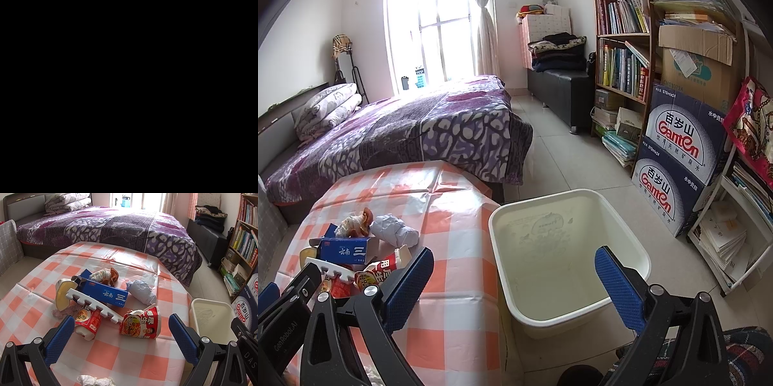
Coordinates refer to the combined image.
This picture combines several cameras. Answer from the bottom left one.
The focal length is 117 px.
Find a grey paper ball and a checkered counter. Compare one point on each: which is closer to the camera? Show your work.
Grey paper ball: pixel (141, 291), depth ≈ 29.4 cm
Checkered counter: pixel (143, 362), depth ≈ 19.6 cm
Depths: 19.6 < 29.4
Closer to the camera: checkered counter
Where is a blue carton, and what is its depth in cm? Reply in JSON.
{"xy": [105, 292], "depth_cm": 26.7}
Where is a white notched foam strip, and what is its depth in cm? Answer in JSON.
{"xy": [93, 305], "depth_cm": 24.0}
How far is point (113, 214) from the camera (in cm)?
94.5
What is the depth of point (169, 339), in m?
0.237
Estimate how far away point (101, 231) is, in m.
0.609
